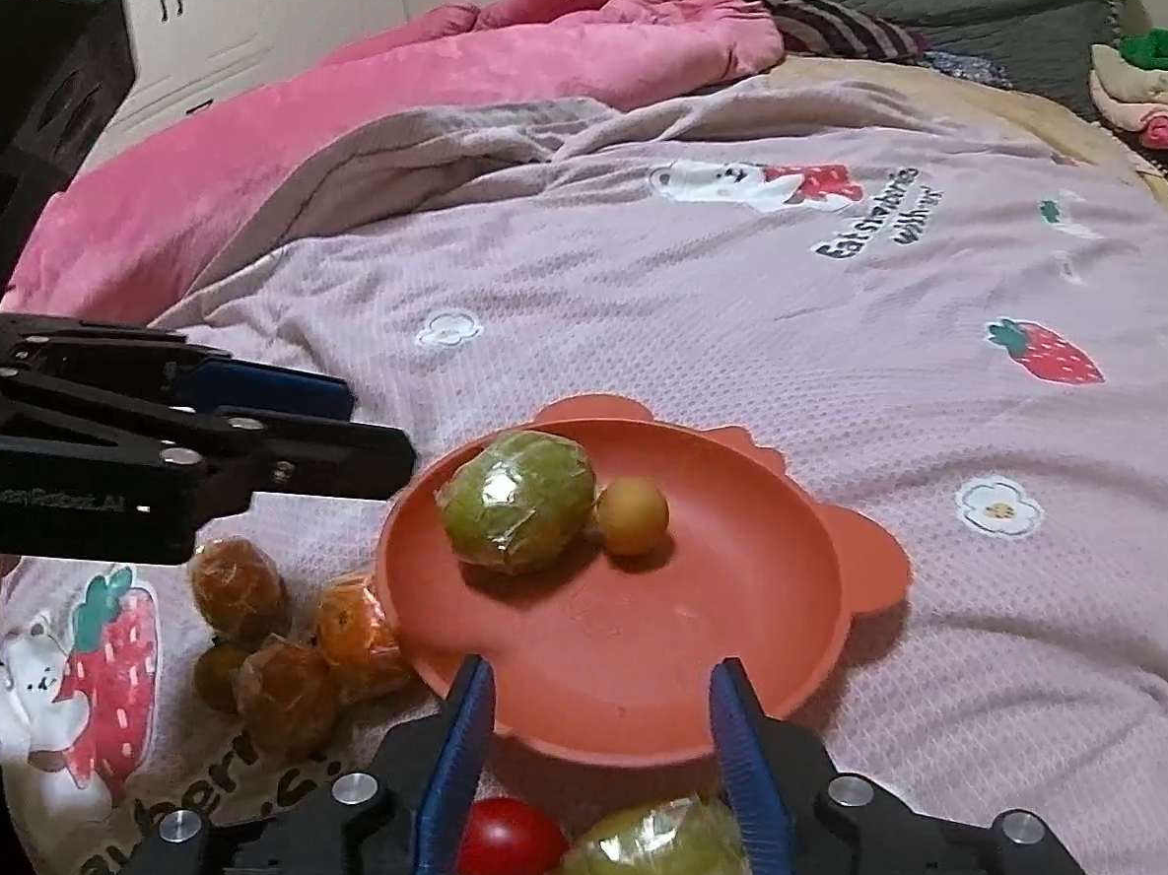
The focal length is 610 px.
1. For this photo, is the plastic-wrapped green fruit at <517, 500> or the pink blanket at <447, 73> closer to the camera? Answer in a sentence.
Between the plastic-wrapped green fruit at <517, 500> and the pink blanket at <447, 73>, the lens is nearest to the plastic-wrapped green fruit.
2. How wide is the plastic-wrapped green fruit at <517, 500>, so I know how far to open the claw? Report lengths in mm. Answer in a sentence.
From the image, the width of the plastic-wrapped green fruit at <517, 500> is estimated at 55 mm.
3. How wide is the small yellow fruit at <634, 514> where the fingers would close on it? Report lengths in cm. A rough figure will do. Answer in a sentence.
The real width of the small yellow fruit at <634, 514> is roughly 3 cm.
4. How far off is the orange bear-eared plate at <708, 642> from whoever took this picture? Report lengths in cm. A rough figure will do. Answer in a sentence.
Looking through the camera, the orange bear-eared plate at <708, 642> is about 18 cm away.
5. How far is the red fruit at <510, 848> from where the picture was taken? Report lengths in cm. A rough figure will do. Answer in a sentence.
The camera is separated from the red fruit at <510, 848> by 14 cm.
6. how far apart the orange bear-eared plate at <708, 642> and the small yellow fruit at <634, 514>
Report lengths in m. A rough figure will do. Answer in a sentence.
A string stretched from the orange bear-eared plate at <708, 642> to the small yellow fruit at <634, 514> would measure 0.05 m.
